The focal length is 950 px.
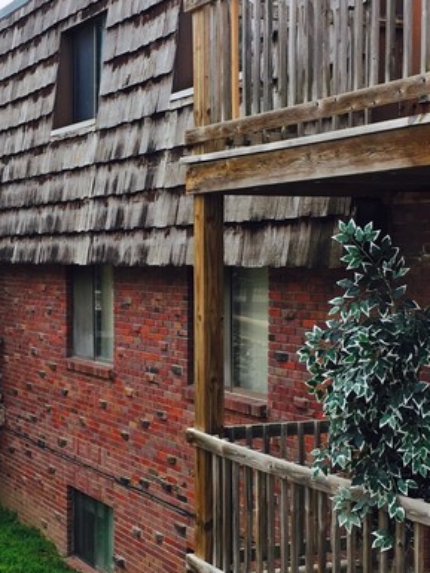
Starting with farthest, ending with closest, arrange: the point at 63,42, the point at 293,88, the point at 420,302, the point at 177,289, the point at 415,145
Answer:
the point at 63,42, the point at 177,289, the point at 420,302, the point at 293,88, the point at 415,145

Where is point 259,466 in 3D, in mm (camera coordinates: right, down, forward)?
(249, 1017, 5367)

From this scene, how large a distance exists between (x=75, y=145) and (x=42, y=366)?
318cm

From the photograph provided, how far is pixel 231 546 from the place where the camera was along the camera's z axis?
584cm

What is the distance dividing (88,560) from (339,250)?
664 centimetres

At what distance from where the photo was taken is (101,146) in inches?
409

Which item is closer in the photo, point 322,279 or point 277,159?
point 277,159

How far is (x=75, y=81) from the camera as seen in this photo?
11.9 metres

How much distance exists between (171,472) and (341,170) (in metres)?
5.37

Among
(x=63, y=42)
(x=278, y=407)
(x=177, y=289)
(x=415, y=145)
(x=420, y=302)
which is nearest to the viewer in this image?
(x=415, y=145)

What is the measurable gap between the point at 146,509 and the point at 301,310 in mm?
3598

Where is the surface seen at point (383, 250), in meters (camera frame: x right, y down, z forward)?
(0.84, -0.18, 4.89)

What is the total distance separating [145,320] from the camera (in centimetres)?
993

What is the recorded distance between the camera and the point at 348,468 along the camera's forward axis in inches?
187

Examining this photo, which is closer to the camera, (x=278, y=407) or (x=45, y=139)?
(x=278, y=407)

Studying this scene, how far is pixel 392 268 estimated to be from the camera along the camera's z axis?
4914 mm

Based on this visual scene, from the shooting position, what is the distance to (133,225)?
956 cm

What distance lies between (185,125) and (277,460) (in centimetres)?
427

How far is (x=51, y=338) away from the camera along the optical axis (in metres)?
12.3

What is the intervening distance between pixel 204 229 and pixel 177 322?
339 centimetres

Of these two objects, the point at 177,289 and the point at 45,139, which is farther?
the point at 45,139

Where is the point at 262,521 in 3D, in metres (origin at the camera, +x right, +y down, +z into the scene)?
(0.27, 1.35, 5.47)

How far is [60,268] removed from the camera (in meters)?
12.0
